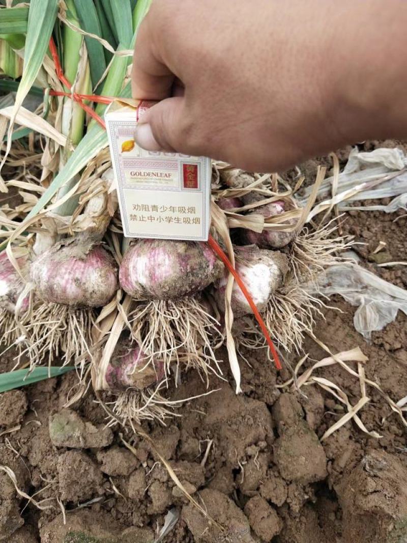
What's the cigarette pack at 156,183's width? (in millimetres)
Around 63 millimetres.
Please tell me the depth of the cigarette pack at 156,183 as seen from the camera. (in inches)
Around 14.1 inches.
